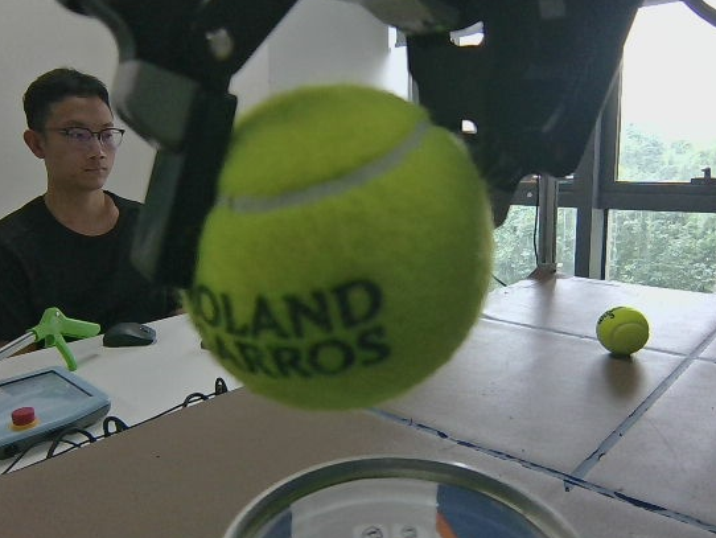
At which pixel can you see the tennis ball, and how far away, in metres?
[337,245], 0.135 metres

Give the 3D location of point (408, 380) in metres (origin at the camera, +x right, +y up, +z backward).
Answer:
(0.013, -0.027, -0.153)

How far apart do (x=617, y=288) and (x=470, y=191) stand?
1.196 metres

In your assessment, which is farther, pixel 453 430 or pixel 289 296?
pixel 453 430

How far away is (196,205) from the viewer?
14.7cm

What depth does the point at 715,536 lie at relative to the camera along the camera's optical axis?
1.504 ft

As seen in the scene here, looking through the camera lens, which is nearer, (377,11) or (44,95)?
(377,11)

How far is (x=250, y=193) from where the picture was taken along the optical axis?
14.0 centimetres

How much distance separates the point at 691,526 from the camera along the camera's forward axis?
1.548 feet

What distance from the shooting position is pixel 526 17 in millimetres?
173

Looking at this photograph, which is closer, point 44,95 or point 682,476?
point 682,476

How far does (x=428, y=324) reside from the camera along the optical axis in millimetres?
144

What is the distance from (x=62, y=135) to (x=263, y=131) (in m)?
1.368

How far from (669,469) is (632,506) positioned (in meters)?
0.079

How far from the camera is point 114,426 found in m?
0.742

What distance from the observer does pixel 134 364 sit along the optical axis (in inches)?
45.73

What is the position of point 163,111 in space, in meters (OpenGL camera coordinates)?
(-0.044, 0.035, -0.138)

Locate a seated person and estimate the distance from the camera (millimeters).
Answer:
(60, 245), 1390 millimeters
